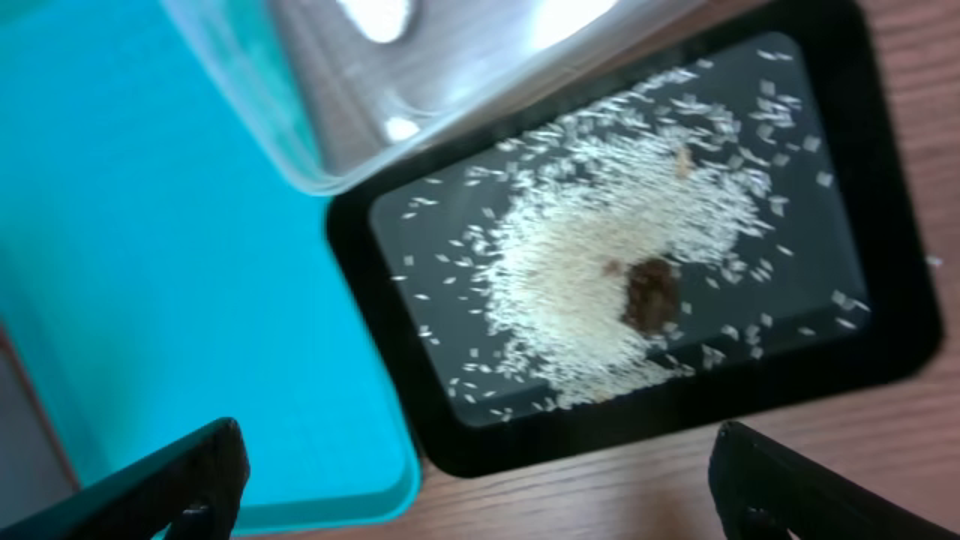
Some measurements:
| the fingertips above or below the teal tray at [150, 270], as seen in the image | Below. |
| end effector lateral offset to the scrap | Right by 9.2 centimeters. |
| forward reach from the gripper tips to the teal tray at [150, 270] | 24.4 centimeters. |
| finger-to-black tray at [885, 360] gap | 25.3 centimeters. |
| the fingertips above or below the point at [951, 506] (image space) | Above. |
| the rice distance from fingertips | 20.3 centimeters. |
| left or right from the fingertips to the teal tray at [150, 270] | Left. |
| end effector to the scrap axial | 16.0 centimeters. |
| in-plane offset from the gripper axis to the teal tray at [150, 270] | Left by 23.8 centimeters, down by 7.6 centimeters. |
